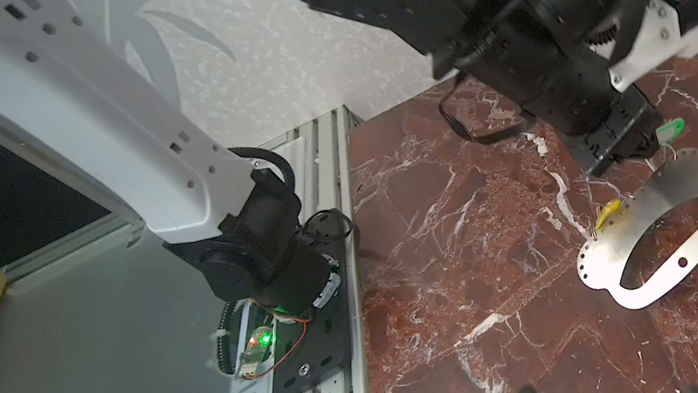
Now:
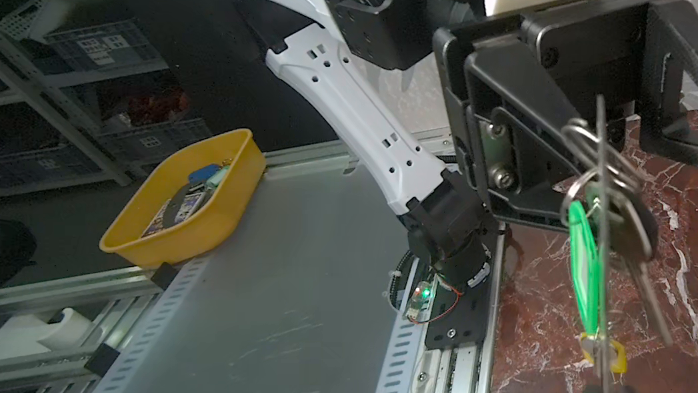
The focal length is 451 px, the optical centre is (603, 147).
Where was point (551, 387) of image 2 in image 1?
[443, 376]
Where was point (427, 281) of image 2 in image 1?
[263, 326]
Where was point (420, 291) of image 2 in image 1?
[256, 341]
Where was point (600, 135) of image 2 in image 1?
moved
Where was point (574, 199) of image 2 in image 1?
moved
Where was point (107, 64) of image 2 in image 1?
out of view
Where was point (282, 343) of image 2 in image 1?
out of view
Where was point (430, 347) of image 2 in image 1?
out of view
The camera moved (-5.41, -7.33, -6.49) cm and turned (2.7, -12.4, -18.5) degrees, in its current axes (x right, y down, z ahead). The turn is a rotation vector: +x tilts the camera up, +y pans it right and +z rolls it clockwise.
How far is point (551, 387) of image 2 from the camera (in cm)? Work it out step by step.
Same point in image 1: (443, 376)
Lens distortion: small, but non-square pixels can throw off triangulation
Estimated depth ≈ 48.2 cm
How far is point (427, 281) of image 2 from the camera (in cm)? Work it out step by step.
Same point in image 1: (263, 326)
Lens distortion: small, but non-square pixels can throw off triangulation
Estimated depth ≈ 60.0 cm
